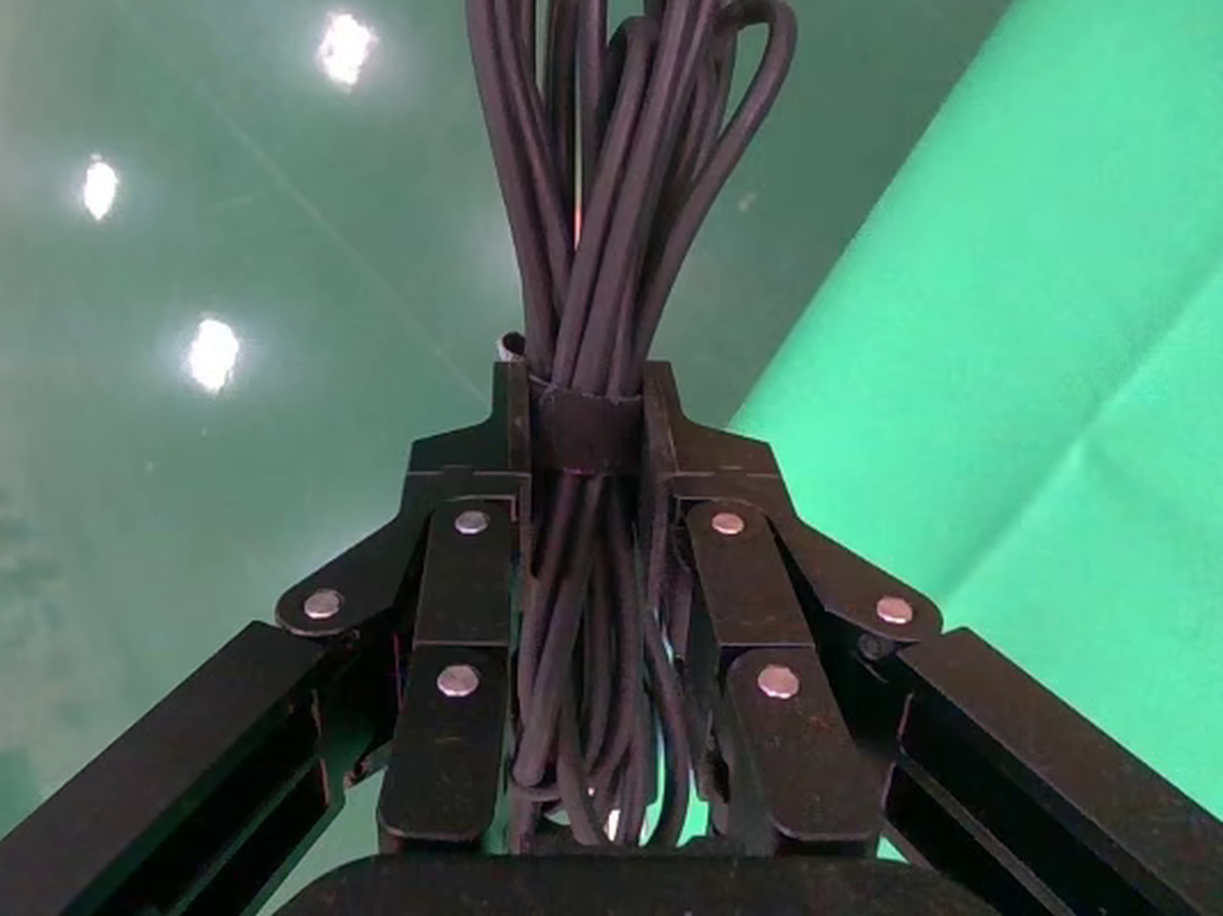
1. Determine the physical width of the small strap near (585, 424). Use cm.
about 1.6 centimetres
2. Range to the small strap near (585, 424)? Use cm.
about 15.1 centimetres
